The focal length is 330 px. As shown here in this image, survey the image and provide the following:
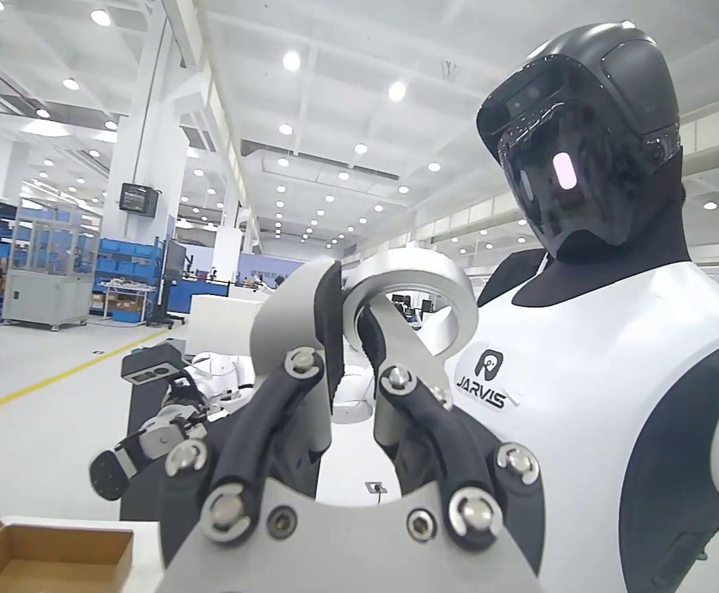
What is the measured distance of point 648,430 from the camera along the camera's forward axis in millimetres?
227

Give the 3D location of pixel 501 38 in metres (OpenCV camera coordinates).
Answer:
(1.958, -3.564, 4.372)

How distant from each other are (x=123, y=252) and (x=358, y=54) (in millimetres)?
5067

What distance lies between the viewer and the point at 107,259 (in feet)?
17.917

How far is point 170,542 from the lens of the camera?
0.060 m

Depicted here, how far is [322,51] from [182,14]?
79.04 inches

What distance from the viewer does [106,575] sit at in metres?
0.509

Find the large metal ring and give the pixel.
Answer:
(456, 303)

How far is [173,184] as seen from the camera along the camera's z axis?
5.922 m

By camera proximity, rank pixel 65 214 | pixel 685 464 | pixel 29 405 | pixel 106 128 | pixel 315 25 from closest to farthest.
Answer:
pixel 685 464
pixel 29 405
pixel 315 25
pixel 65 214
pixel 106 128

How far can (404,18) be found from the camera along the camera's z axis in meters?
4.266

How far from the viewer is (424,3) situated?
13.244 feet

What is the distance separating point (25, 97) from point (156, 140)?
284.6cm

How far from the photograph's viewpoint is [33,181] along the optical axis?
6120mm

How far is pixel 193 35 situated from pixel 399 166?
182.50 inches

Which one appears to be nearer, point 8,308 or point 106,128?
point 8,308

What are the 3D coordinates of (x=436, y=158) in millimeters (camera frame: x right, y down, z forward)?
(1684, -3012, 7157)

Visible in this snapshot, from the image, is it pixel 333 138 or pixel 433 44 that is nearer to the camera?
pixel 433 44
